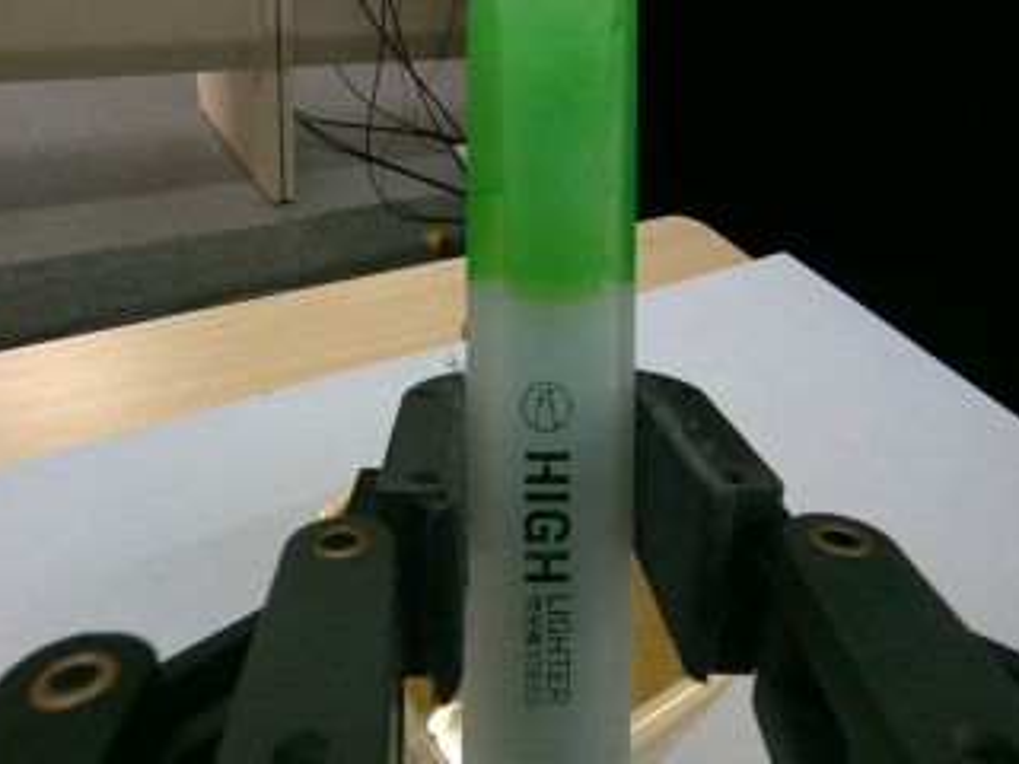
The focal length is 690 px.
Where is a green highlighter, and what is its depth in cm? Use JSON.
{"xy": [552, 46], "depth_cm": 8.3}
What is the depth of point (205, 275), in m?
1.52
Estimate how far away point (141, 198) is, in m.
1.69
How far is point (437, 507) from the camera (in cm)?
7.1
